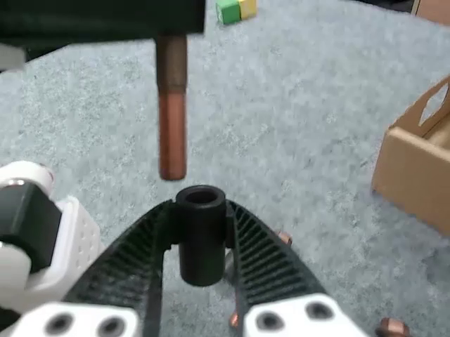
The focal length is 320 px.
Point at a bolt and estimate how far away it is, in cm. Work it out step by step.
Pixel: (171, 119)
Edges: (171, 36), (171, 180)
Apparent size = 180 - 36 = 144 px
Real size: about 4.8 cm
Depth = focal length * real size / apparent size = 320 * 4.8 / 144 = 10.7 cm
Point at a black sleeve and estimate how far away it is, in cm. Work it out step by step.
Pixel: (201, 236)
Edges: (201, 184), (201, 286)
Apparent size = 286 - 184 = 102 px
Real size: about 4.2 cm
Depth = focal length * real size / apparent size = 320 * 4.2 / 102 = 13.2 cm
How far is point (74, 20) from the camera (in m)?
0.089
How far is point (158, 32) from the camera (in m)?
0.094
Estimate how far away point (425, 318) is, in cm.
18.8
